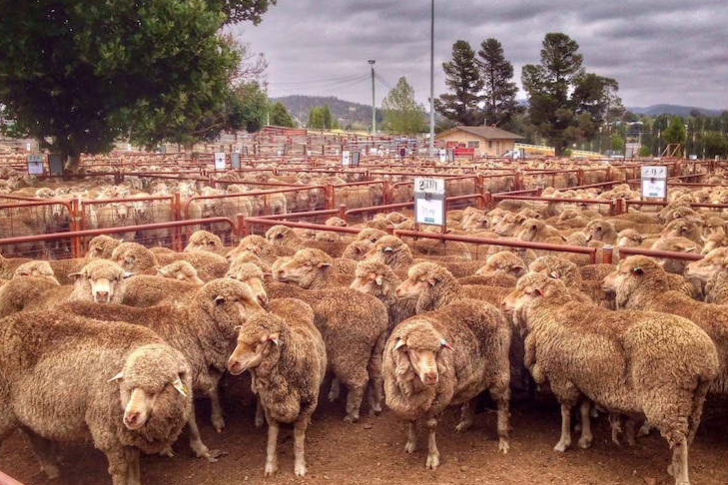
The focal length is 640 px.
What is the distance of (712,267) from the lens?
613cm

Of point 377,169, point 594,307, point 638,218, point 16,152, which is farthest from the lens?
point 16,152

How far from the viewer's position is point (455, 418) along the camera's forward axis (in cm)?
550

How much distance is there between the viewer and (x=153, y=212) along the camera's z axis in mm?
13138

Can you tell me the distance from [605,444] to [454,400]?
119 centimetres

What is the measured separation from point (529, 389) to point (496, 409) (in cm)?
53

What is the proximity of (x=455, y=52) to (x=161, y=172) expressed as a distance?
61.0 meters

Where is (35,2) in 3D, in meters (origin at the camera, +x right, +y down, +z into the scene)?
(-8.50, -6.22, 16.55)

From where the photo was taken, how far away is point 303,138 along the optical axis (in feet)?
201

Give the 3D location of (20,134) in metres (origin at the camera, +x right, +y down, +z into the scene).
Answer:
(-10.13, -3.20, 18.86)

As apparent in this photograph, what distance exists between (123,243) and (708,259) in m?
6.15

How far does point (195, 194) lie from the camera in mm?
14542

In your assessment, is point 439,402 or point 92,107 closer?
point 439,402

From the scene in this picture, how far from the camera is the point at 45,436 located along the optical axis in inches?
161

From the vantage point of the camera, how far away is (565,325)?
4811 millimetres

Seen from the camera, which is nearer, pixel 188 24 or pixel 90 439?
pixel 90 439

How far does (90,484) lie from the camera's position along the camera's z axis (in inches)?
171

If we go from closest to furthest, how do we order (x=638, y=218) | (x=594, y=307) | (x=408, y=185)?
(x=594, y=307) → (x=638, y=218) → (x=408, y=185)

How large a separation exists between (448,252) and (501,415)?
393 cm

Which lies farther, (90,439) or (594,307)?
(594,307)

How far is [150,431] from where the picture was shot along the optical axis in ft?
12.7

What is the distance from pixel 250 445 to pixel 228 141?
5600 cm

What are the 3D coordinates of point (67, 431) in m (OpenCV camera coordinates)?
(-1.87, 1.19, 4.03)
